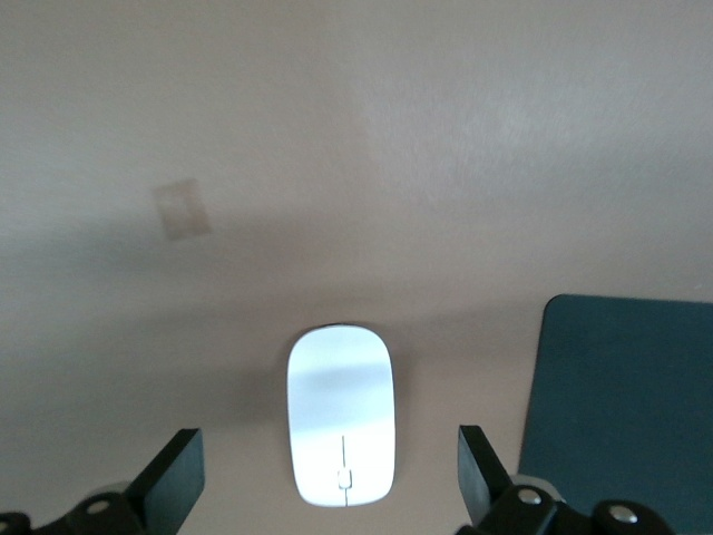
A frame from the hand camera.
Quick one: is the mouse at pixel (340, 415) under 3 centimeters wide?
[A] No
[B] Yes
[A] No

